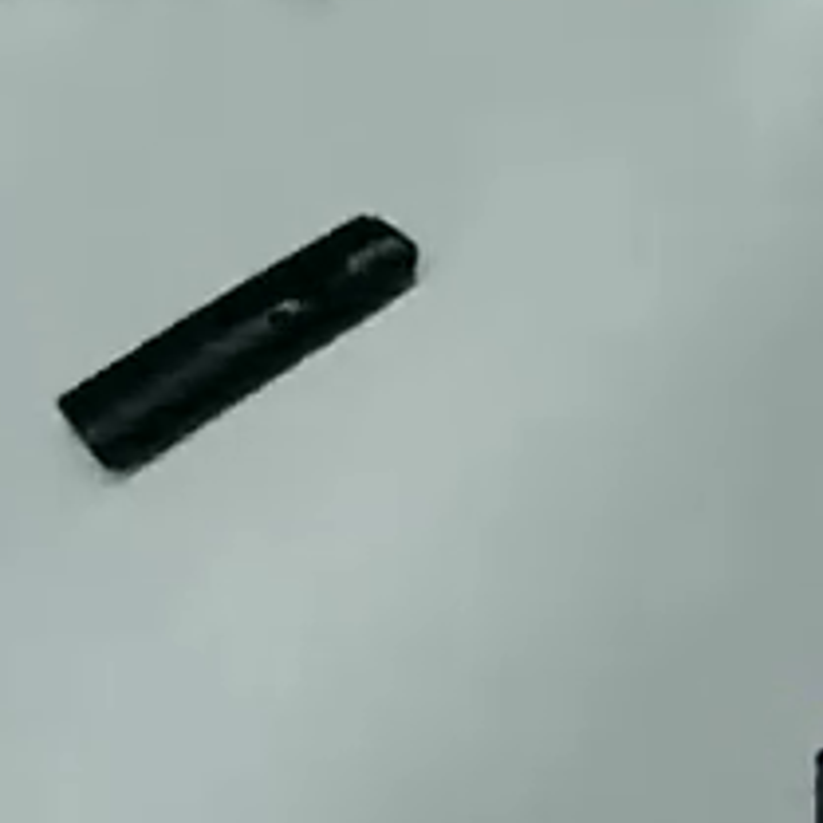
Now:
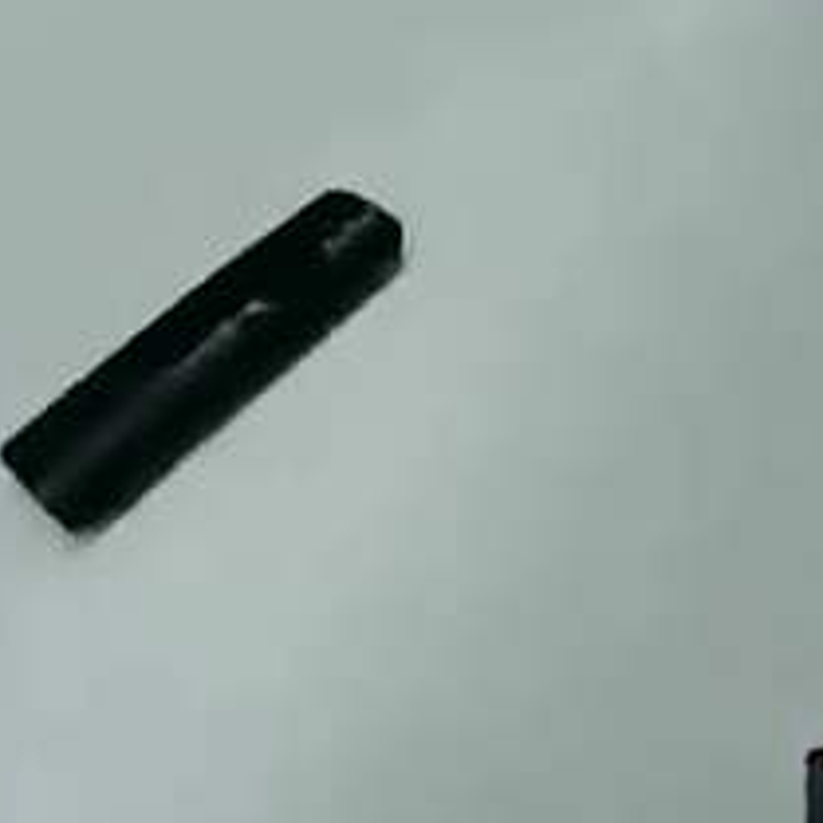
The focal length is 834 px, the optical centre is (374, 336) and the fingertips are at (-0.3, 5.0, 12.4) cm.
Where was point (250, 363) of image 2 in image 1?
[280, 346]
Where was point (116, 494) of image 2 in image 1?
[156, 437]
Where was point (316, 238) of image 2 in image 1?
[344, 254]
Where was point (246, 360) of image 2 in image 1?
[276, 344]
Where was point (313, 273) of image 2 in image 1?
[339, 282]
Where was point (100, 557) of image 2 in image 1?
[136, 496]
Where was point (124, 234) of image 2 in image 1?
[184, 243]
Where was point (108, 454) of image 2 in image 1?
[149, 409]
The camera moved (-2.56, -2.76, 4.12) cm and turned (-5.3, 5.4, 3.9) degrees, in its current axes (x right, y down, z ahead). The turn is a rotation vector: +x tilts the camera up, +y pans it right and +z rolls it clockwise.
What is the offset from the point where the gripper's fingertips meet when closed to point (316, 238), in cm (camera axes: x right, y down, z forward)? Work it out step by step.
In image 1: (344, 254)
Lens distortion: small
With the camera's turn undone = (344, 254) rotated by (5.3, -5.4, -3.9) degrees = (256, 179)
Shift in x = 256 - 316 = -60 px
Pixels from centre = 256 - 374 = -118 px
Depth = (focal length * move right - pixels from centre * move ahead) / shift = (834 * (-2.56) - (-118) * 4.12) / (-60) = (-2135.04 - (-486.16)) / (-60) = -1648.88 / (-60) = 27.5 cm
Right of the camera = (x - centre x) * depth / focal length = (316 - 374) * 27.5 / 834 = -1.9 cm
Down from the camera = (y - centre y) * depth / focal length = (238 - 336) * 27.5 / 834 = -3.2 cm
Offset = (right, down, depth) - fingertips = (-1.9, -3.2, 27.5) - (-0.3, 5.0, 12.4) = (-1.6, -8.2, 15.1) cm
Would closing now pinch that exact spot? no
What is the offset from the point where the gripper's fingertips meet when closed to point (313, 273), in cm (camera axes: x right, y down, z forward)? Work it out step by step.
In image 1: (339, 282)
Lens distortion: small
With the camera's turn undone = (339, 282) rotated by (5.3, -5.4, -3.9) degrees = (253, 208)
Shift in y = 208 - 273 = -65 px
Pixels from centre = 208 - 336 = -128 px
Depth = (focal length * move down - pixels from centre * move ahead) / shift = (834 * (-2.76) - (-128) * 4.12) / (-65) = (-2301.84 - (-527.36)) / (-65) = -1774.48 / (-65) = 27.3 cm
Right of the camera = (x - centre x) * depth / focal length = (313 - 374) * 27.3 / 834 = -2.0 cm
Down from the camera = (y - centre y) * depth / focal length = (273 - 336) * 27.3 / 834 = -2.1 cm
Offset = (right, down, depth) - fingertips = (-2.0, -2.1, 27.3) - (-0.3, 5.0, 12.4) = (-1.7, -7.1, 14.9) cm
Would closing now pinch that exact spot? no
